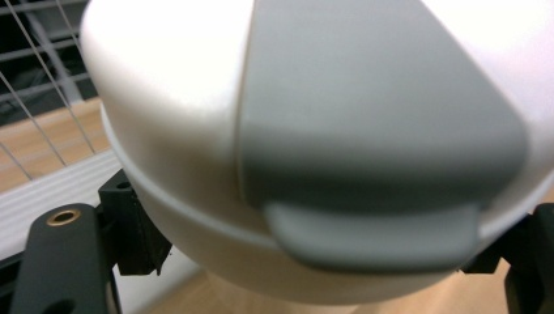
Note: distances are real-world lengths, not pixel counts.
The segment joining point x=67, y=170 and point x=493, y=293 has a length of 13.4 inches.
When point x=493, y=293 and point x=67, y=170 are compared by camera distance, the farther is point x=67, y=170.
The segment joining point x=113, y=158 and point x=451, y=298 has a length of 11.2 inches.
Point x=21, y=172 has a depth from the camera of 9.8 inches.
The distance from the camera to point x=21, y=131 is 11.5 inches.
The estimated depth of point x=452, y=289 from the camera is 7.5 inches.
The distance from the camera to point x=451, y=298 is 7.3 inches.
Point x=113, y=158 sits 9.9 inches from the camera.
